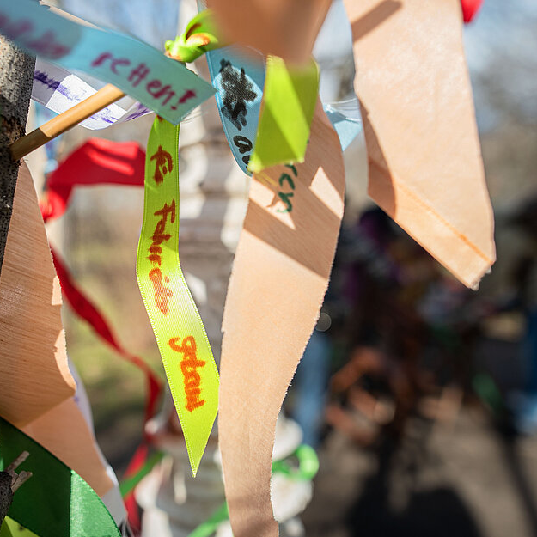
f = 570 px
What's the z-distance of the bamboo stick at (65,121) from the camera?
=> 0.288 meters
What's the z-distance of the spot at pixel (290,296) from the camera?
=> 0.309 meters
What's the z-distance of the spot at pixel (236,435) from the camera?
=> 0.301 meters
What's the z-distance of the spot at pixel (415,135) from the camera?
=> 0.289 meters
